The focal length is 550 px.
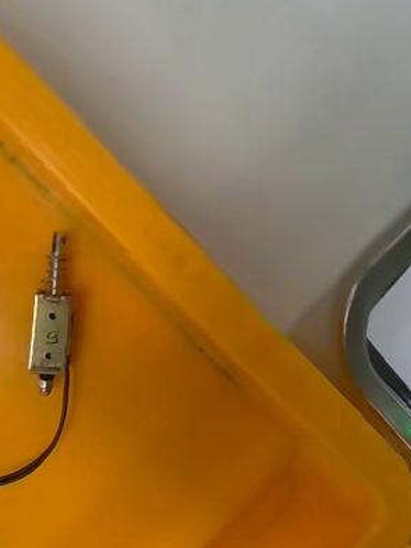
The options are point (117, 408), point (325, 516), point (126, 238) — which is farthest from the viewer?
point (117, 408)

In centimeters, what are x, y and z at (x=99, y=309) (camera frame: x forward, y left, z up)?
(22.3, 4.3, -1.5)

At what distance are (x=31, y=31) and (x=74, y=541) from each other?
0.206 metres

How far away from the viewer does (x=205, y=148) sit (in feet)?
0.755

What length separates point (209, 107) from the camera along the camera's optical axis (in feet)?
0.753

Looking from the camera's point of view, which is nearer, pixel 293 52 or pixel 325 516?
pixel 325 516

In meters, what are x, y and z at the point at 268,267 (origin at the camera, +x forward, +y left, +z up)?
(0.238, -0.027, 0.002)

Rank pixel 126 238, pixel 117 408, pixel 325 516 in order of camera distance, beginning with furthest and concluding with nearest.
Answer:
1. pixel 117 408
2. pixel 325 516
3. pixel 126 238

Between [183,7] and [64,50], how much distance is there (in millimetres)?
50

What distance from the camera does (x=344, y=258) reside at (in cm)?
24.5

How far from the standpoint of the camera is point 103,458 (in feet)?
0.742

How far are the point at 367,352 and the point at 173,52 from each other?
0.143 meters

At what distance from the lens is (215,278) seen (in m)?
0.164

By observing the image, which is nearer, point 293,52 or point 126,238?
point 126,238

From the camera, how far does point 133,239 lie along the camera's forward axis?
0.158 metres

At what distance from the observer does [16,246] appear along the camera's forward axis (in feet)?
0.706

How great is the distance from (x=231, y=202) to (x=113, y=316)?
68mm

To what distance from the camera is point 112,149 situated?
223 millimetres

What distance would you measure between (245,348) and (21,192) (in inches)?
4.31

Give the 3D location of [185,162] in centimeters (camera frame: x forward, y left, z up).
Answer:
(22.9, 0.8, 4.5)

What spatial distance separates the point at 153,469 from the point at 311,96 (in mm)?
173

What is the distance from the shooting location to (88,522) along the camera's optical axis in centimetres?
22.6
